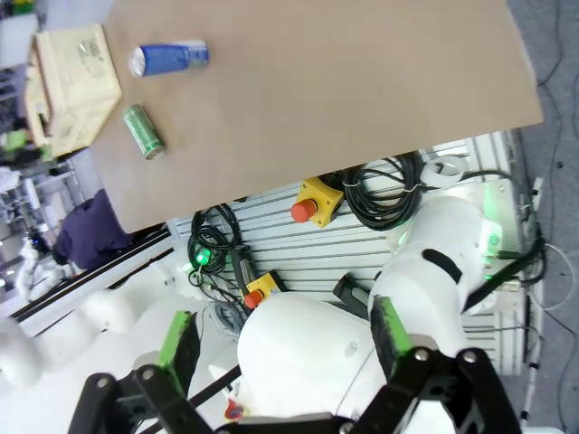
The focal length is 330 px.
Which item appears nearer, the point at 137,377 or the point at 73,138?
the point at 137,377

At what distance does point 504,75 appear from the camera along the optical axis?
275 mm

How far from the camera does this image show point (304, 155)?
0.486 meters

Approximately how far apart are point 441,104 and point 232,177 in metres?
0.393

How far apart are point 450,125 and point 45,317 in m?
1.978

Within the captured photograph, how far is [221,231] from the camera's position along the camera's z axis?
92.7 centimetres

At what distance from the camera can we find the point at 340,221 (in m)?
0.659

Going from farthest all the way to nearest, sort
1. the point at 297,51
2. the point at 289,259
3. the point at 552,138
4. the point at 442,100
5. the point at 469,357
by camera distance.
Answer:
1. the point at 552,138
2. the point at 289,259
3. the point at 297,51
4. the point at 442,100
5. the point at 469,357

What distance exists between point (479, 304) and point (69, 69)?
3.431 feet

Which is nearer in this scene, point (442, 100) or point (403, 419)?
point (403, 419)

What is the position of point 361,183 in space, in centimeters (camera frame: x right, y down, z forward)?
(12.6, -7.1, 56.8)

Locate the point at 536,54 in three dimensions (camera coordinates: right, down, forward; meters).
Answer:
(0.911, -0.624, 0.852)

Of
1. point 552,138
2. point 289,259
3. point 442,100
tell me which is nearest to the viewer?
point 442,100

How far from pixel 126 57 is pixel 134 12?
0.122 metres

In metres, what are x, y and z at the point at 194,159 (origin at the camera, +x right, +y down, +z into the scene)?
(-0.200, -0.132, 0.656)

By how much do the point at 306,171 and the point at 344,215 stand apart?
7.21 inches

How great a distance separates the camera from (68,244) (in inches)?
96.22

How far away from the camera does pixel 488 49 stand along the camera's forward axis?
27.3 cm

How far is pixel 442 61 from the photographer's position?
311 millimetres

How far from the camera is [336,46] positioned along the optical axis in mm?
380

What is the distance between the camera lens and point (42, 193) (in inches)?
159.46
